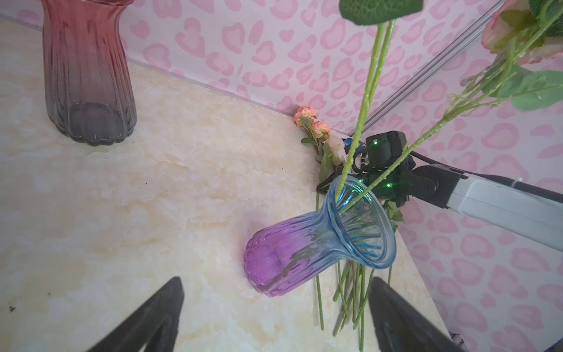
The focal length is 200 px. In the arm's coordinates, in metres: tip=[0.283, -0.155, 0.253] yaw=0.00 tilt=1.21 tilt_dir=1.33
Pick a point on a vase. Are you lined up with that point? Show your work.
Vase: at (292, 250)
Where the gripper would land if it went straight down: (171, 324)
Gap right in the picture ≈ 0.108 m
Gap up in the picture ≈ 0.072 m
Picture right, in the arm's axes = (cos(yaw), sin(yaw)) = (cos(0.00), sin(0.00)) = (1.000, 0.000)
Picture up, in the arm's axes = (-sin(yaw), cos(yaw)) = (0.000, 1.000)
Move = gap right × picture right + gap up × picture up = 0.108 × (1.000, 0.000) + 0.072 × (0.000, 1.000) = (0.108, 0.072) m
Goal = tip + move = (0.283, -0.155) + (0.108, 0.072) = (0.391, -0.083) m
Distance to move = √(0.108² + 0.072²) = 0.130 m
Lined up (within 0.02 m)? 0.130 ≥ 0.02, so no
